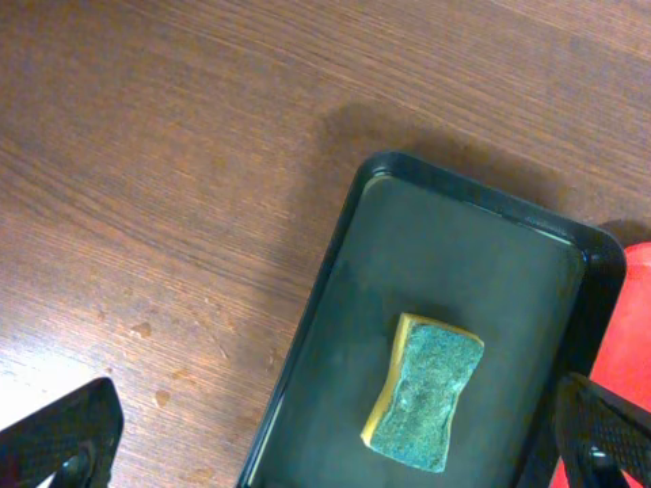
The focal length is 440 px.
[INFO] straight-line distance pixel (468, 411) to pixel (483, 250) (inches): 4.6
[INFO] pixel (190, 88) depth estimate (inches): 13.2
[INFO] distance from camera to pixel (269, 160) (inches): 13.0
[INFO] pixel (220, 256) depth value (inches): 12.8
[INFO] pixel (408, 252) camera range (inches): 12.6
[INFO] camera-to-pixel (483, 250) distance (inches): 12.6
